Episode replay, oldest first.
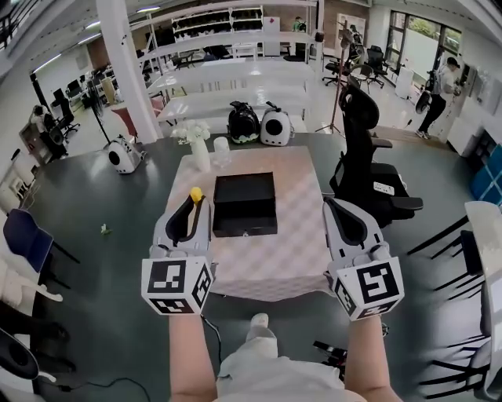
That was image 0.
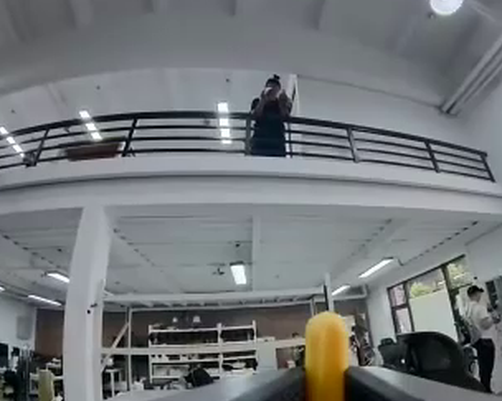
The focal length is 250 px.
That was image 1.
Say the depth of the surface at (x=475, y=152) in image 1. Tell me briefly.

Looks like 323 cm.

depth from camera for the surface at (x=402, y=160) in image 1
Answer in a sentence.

It's roughly 313 cm from the lens.

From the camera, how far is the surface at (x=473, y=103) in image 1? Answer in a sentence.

The camera is 365 cm from the surface at (x=473, y=103) in image 1.

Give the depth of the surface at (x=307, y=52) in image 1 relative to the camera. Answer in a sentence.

The camera is 411 cm from the surface at (x=307, y=52) in image 1.

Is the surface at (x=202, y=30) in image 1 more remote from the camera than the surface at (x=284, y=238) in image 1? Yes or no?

yes

